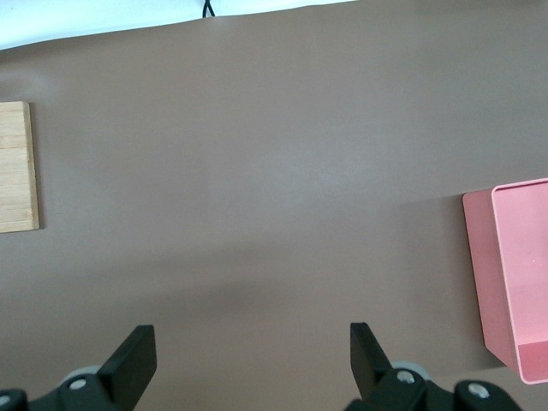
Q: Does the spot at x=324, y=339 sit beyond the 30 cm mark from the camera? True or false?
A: True.
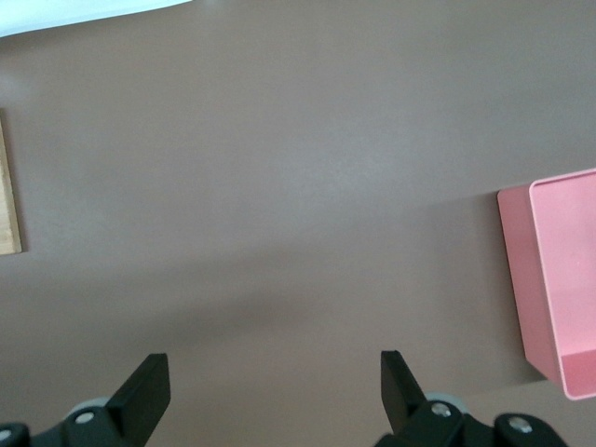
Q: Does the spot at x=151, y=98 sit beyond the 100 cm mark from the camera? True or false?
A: False.
